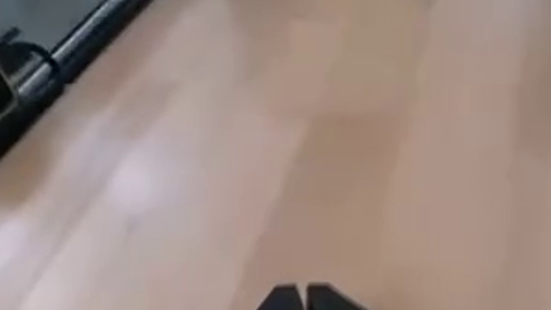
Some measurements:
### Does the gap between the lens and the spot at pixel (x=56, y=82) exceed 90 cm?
no

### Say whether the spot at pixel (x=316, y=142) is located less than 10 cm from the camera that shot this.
no

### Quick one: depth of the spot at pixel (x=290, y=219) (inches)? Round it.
approx. 9 in

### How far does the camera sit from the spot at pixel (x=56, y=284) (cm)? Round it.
approx. 24 cm

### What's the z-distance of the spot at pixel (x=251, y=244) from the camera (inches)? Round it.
approx. 9 in

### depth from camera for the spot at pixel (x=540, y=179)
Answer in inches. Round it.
approx. 9 in

